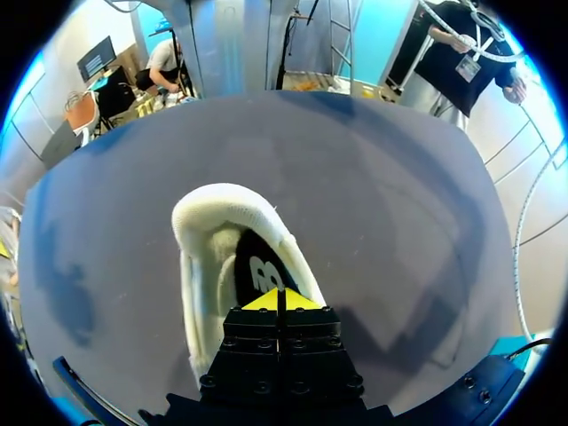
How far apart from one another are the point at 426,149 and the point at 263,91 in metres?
0.333

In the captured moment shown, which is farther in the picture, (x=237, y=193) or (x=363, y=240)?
(x=363, y=240)

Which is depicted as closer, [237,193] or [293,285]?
[237,193]

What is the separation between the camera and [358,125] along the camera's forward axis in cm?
26.7

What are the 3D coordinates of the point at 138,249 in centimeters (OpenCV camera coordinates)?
(-16.6, 3.8, 16.7)

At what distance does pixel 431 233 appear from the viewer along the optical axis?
0.207m

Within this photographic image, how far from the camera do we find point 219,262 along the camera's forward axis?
0.105 meters

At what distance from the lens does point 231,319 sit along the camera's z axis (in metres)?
0.069

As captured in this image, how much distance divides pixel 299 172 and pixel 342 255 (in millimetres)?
107

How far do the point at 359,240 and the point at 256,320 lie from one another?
6.22 inches

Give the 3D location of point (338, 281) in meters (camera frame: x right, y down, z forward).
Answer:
(0.057, 0.065, 0.177)

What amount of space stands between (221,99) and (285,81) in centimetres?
176.6

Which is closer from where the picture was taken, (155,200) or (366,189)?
(155,200)

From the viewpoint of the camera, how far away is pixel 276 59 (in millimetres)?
489

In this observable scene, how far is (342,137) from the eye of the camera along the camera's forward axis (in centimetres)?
25.1

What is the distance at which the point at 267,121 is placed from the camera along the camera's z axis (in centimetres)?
24.9

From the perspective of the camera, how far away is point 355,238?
195mm
